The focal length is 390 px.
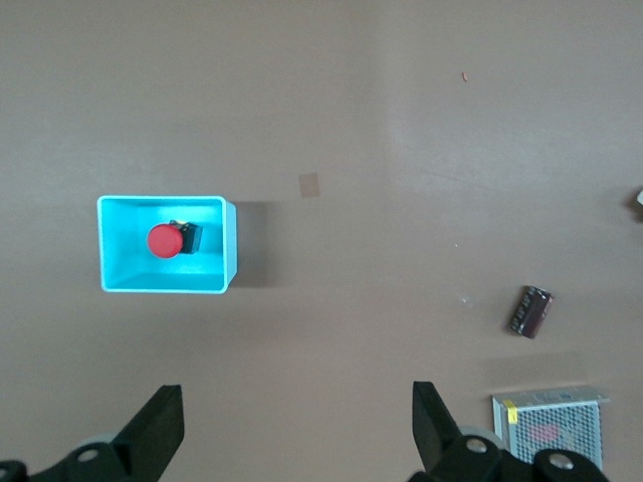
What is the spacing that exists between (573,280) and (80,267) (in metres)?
0.64

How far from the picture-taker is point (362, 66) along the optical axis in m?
0.47

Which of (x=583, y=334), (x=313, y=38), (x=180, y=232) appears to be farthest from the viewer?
(x=583, y=334)

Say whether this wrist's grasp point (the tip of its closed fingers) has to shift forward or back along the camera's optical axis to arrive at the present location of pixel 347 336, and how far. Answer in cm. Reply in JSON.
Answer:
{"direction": "forward", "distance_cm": 34.3}

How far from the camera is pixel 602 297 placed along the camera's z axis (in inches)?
19.47

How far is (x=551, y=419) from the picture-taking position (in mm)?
479

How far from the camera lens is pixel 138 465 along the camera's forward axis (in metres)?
0.11

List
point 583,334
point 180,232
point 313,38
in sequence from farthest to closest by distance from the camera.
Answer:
point 583,334, point 313,38, point 180,232

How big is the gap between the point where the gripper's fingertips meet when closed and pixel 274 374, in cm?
37.1

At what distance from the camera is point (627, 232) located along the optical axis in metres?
0.48

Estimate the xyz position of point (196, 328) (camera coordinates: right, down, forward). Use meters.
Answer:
(-0.169, 0.110, 0.511)

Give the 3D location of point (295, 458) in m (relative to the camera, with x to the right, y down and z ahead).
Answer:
(-0.039, 0.290, 0.526)

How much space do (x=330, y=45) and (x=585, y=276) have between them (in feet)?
1.42

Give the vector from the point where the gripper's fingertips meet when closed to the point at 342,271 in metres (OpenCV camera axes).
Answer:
(0.033, -0.029, 0.335)

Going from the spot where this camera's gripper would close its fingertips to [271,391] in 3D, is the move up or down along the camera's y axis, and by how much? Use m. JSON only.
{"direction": "down", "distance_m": 0.132}

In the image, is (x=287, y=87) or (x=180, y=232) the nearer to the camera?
(x=180, y=232)

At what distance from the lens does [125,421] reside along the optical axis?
0.53 m

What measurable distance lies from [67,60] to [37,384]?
1.397 feet

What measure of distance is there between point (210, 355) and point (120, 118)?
1.065 ft

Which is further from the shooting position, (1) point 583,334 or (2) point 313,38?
(1) point 583,334

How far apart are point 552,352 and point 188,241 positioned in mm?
481

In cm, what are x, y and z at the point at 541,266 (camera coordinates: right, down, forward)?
(27.5, 2.7, 49.2)

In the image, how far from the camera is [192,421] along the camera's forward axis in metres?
0.52

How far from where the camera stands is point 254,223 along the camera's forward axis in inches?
19.51

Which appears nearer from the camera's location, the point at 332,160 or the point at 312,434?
the point at 332,160

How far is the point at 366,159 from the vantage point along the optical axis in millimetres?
484

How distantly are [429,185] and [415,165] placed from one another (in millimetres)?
31
